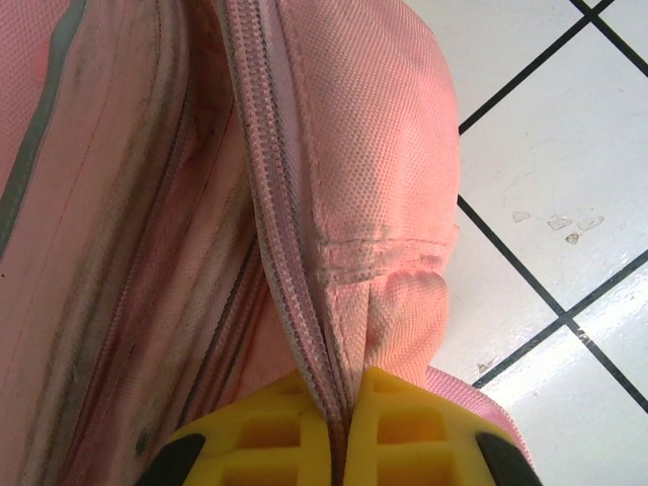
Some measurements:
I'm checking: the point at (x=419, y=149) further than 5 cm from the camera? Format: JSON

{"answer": true}

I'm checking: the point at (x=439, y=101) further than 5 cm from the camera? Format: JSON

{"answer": true}

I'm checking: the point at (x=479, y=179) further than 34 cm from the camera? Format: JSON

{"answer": false}

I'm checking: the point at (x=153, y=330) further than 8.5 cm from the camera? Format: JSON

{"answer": true}

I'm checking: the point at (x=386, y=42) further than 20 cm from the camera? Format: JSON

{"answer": false}

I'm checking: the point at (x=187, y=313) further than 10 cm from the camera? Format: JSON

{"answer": true}

